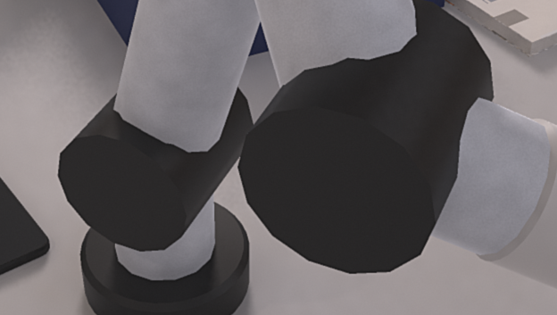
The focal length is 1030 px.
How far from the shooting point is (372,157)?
0.402 metres

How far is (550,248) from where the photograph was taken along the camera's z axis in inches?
17.68

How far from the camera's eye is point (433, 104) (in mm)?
418

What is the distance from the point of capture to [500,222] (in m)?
0.443

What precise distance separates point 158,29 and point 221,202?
0.851 ft

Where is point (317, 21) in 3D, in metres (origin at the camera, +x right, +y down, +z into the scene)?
(0.016, -0.056, 0.426)

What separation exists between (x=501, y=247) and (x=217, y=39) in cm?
18.0

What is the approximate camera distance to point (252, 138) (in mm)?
422

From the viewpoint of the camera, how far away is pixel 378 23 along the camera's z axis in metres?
0.427

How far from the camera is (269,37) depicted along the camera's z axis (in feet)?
1.478

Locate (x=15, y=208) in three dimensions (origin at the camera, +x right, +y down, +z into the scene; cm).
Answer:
(-19.2, 3.7, 75.0)

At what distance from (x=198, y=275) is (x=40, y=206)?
16.4 centimetres

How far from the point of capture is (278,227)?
447 mm

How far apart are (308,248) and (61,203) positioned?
0.365 m

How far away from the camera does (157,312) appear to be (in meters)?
0.646

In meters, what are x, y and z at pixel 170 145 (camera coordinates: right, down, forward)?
(-0.061, -0.007, 0.584)
